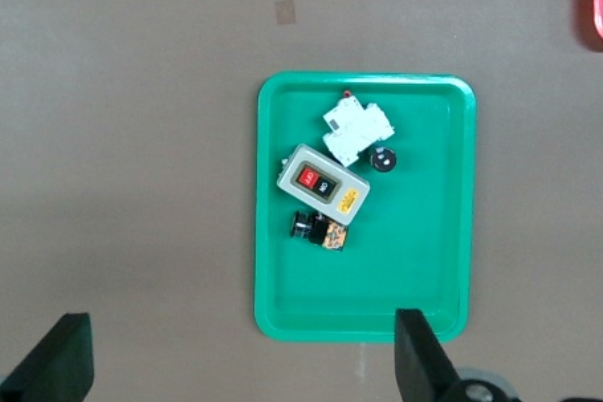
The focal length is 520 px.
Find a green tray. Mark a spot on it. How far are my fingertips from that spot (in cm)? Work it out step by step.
Where the fingertips would meet: pixel (246, 320), depth ≈ 16.4 cm
Green tray: pixel (404, 259), depth ≈ 65.2 cm
Ahead = object depth − fingertip depth = 65.2 − 16.4 = 48.8 cm
Right of the fingertips ≈ 17.1 cm
Down from the fingertips ≈ 10.7 cm
Straight-line distance = √(ahead² + right² + down²) = √(48.8² + 17.1² + 10.7²) = 52.8 cm
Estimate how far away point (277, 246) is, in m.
0.646
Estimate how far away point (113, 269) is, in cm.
65.5
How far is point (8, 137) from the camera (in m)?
0.646
